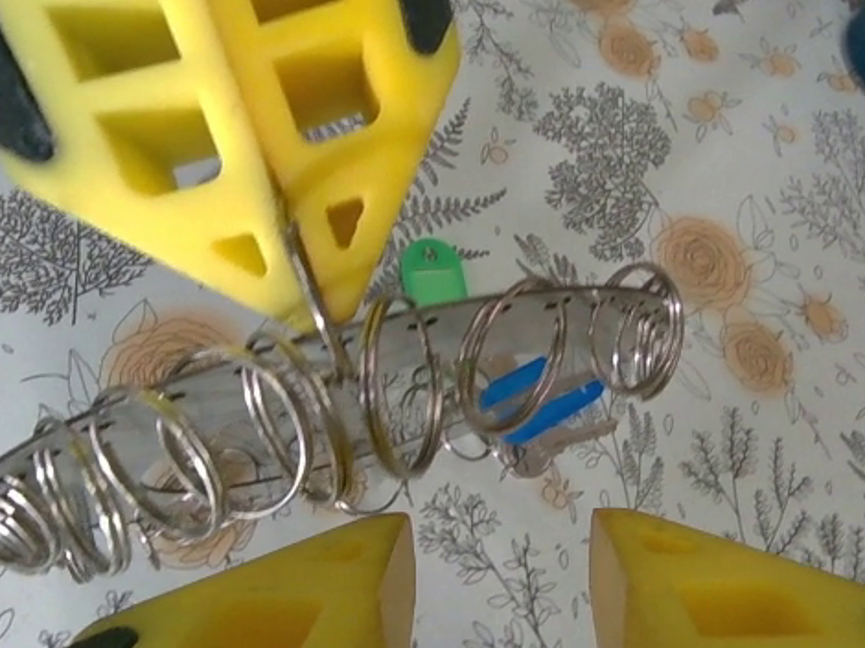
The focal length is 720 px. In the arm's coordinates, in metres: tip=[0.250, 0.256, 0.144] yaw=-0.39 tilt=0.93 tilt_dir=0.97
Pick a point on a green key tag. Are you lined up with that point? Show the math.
Green key tag: at (429, 271)
Where the gripper would land if lowered straight down: (378, 594)
Gap right in the picture ~ 0.012 m
Gap up in the picture ~ 0.103 m
Picture right, in the arm's axes = (cos(yaw), sin(yaw)) = (cos(-0.39), sin(-0.39)) = (0.925, -0.380)
Picture up, in the arm's axes = (-sin(yaw), cos(yaw)) = (0.380, 0.925)
Move = gap right * picture right + gap up * picture up = 0.012 * (0.925, -0.380) + 0.103 * (0.380, 0.925) = (0.050, 0.091) m
Target = tip + move = (0.250, 0.256) + (0.050, 0.091) = (0.300, 0.347) m
Length of the move = sqrt(0.050**2 + 0.091**2) = 0.104 m
Lined up (within 0.02 m)? 0.104 >= 0.02, so no
